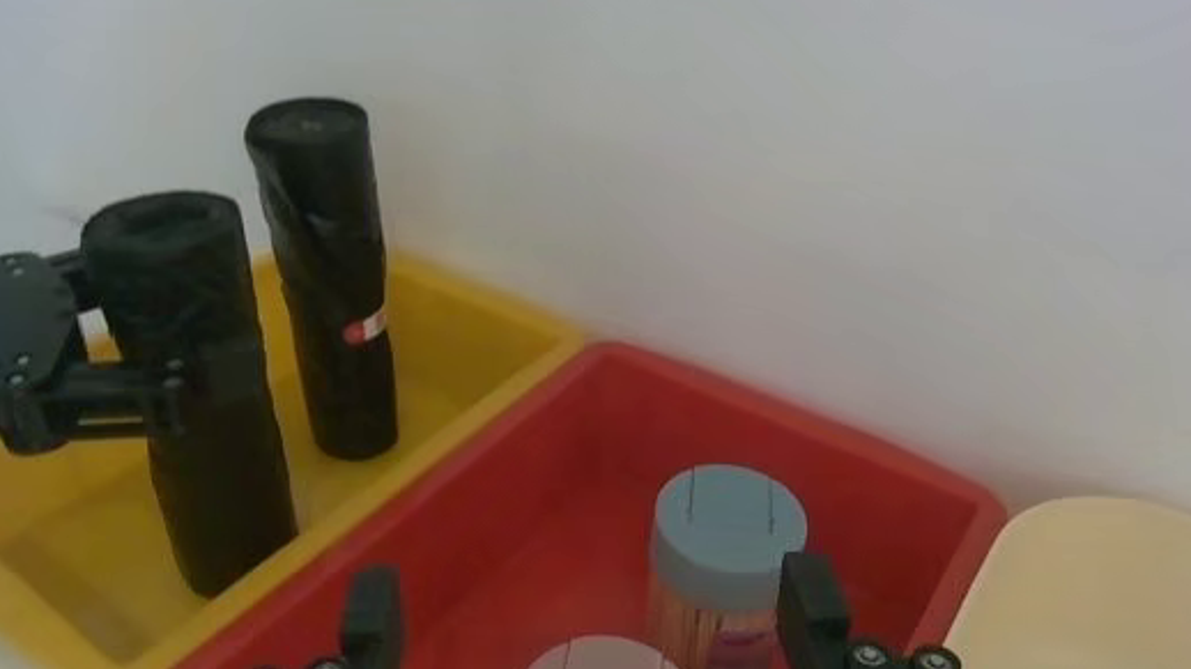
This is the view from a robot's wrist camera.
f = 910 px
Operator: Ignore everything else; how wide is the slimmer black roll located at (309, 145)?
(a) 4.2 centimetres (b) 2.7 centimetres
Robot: a
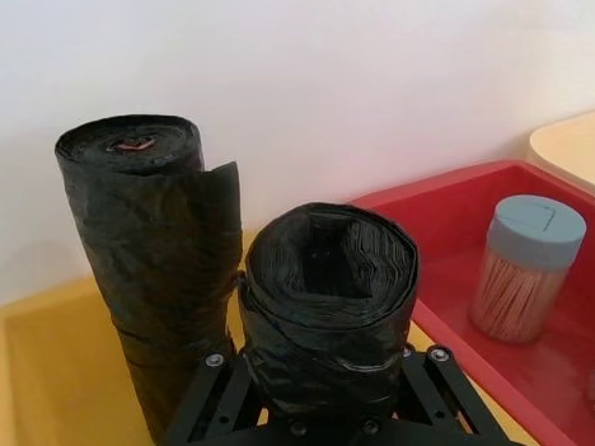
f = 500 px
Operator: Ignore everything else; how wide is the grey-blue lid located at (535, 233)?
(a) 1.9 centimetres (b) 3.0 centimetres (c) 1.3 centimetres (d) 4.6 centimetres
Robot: d
